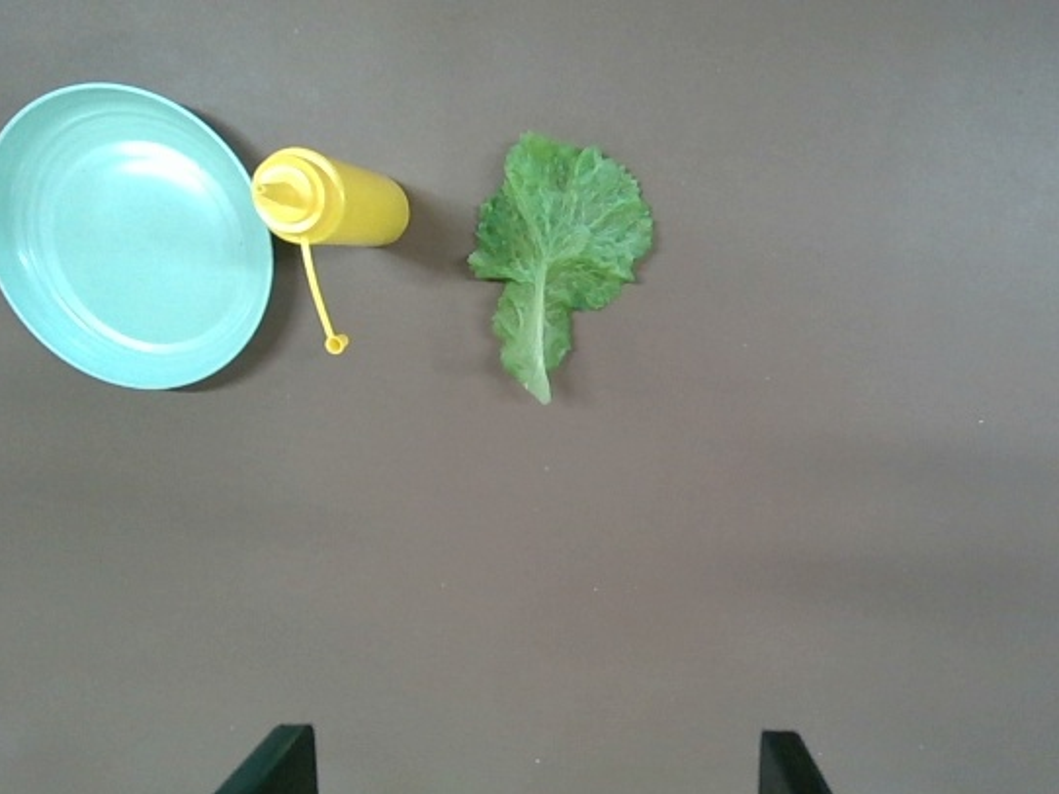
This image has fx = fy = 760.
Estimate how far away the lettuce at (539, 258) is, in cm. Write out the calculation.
Real span ≈ 13.7 cm
Opposite edges: (492, 327), (610, 159)
Span in pixels = √((610 − 492)² + (327 − 159)²) = 205 px
Distance = focal length × real span / span in pixels = 760 × 13.7 / 205 = 50.8 cm
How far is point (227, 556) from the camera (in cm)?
60.6
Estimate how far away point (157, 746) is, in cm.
66.2
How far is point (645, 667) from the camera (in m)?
0.62
